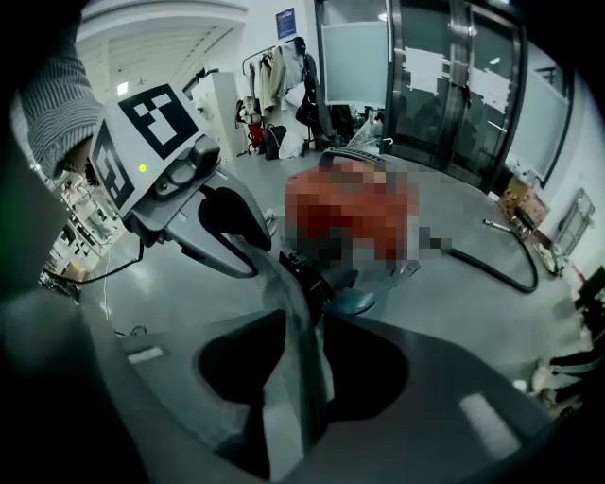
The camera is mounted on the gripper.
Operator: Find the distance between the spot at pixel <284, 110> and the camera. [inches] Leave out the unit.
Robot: 56.3
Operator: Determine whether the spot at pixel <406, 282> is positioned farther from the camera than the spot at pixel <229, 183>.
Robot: yes
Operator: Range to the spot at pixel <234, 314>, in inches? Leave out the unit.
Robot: 18.6
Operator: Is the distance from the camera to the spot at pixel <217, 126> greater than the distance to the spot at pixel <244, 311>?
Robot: yes
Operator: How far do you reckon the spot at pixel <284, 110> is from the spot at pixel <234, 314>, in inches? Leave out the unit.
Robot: 85.0
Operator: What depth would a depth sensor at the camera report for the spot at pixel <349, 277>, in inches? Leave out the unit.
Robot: 6.8
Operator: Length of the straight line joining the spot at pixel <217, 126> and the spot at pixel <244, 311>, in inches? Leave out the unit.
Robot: 122.0
